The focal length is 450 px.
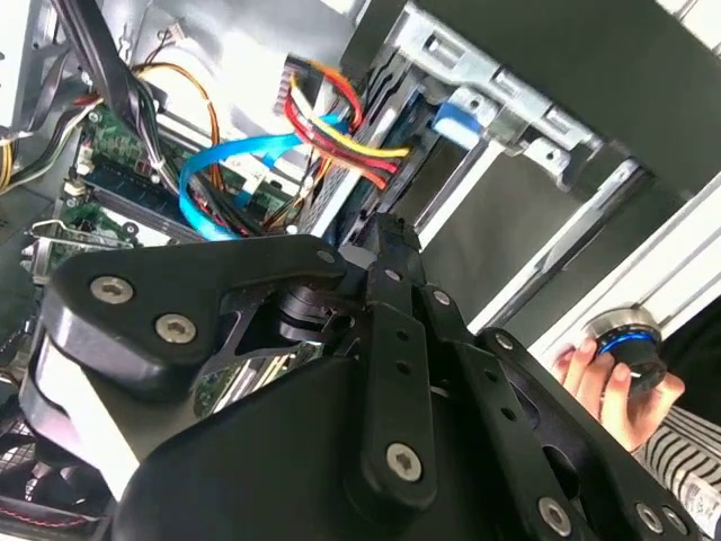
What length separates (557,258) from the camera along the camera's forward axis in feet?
0.577

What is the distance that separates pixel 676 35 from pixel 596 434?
11.7 centimetres

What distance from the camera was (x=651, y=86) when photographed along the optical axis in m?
0.137

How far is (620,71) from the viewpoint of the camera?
134mm

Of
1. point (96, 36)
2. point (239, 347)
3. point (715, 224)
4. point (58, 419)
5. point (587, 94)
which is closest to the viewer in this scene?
point (58, 419)

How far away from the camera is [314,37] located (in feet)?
0.928

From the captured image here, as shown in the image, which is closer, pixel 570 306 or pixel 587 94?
pixel 587 94

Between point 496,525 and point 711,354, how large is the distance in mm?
851

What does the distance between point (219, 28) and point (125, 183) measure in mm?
119

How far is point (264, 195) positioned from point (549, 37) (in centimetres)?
23.7

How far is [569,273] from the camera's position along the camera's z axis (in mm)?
174

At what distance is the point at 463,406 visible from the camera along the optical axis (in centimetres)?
8.8

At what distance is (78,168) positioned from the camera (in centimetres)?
29.1

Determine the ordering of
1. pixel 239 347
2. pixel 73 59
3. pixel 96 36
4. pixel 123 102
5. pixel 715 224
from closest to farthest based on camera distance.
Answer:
pixel 239 347
pixel 96 36
pixel 123 102
pixel 73 59
pixel 715 224

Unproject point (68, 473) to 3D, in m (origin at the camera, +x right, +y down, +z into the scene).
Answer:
(-0.213, 0.151, 0.325)

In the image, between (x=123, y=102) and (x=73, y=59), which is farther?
(x=73, y=59)

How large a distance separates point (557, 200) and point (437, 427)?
6.31 inches

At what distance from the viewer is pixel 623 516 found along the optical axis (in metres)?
0.076

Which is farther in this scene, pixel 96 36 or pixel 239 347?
pixel 96 36

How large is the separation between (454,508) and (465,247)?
228mm

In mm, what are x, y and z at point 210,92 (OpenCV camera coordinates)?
(-100, -119, 300)

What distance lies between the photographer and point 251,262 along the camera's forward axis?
9.6cm

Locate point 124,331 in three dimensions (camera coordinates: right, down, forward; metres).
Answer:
(-0.034, 0.009, 0.065)
